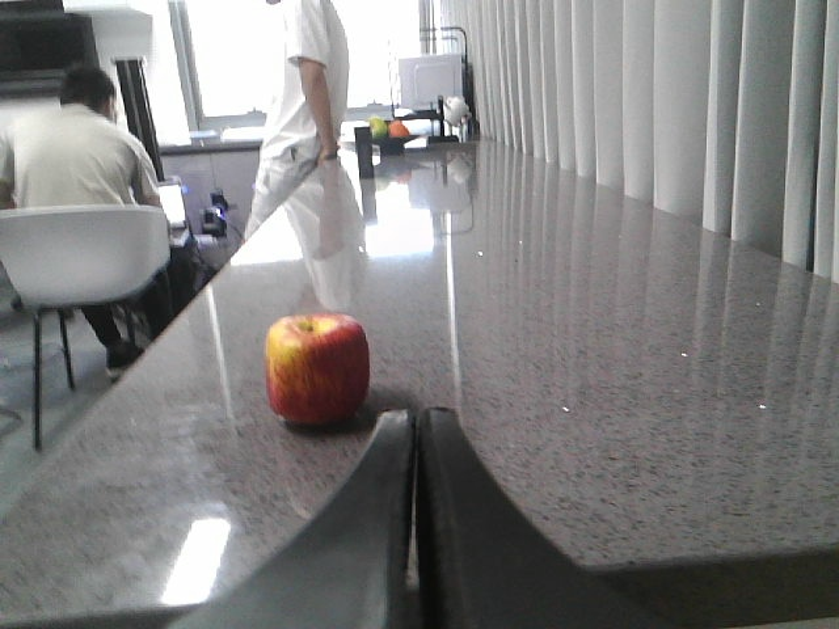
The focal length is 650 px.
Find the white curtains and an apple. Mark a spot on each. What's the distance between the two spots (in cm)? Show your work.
White curtains: at (734, 106), depth ≈ 83.1 cm
Apple: at (316, 370), depth ≈ 40.2 cm
Offset across the image ≈ 54.9 cm
Depth offset = 83.1 − 40.2 = 42.9 cm
Distance = √(offset across the image² + depth offset²) = √(54.9² + 42.9²) = 69.7 cm
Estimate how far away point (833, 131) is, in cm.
64.1
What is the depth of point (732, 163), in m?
0.850
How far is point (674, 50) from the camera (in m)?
0.963
